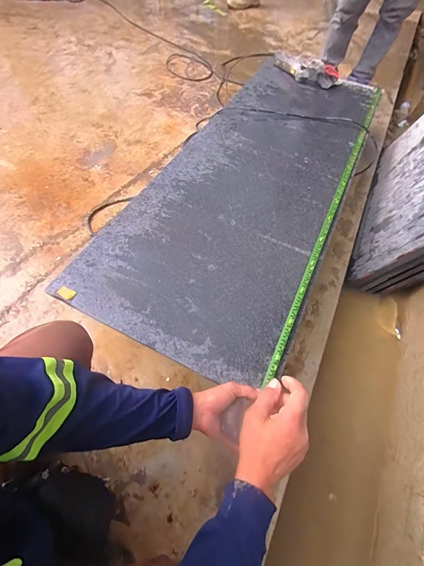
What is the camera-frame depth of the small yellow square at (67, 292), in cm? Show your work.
Edges: (59, 288), (72, 298)
Actual span parallel to the image plane ≈ 4.1 cm
Apparent span = √((72 − 59)² + (298 − 288)²) = 16 px
Focal length ≈ 290 px
Distance from the camera = focal length × actual span / apparent span = 290 × 4.1 / 16 = 74.3 cm
